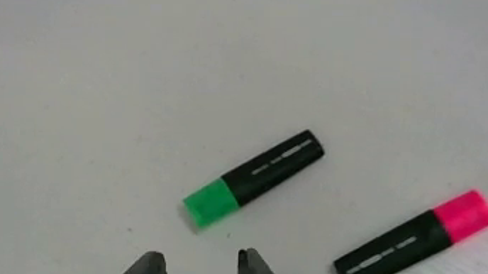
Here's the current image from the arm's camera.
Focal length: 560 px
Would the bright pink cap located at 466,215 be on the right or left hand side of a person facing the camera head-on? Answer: Left
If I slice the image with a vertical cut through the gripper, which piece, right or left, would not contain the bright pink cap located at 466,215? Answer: Left
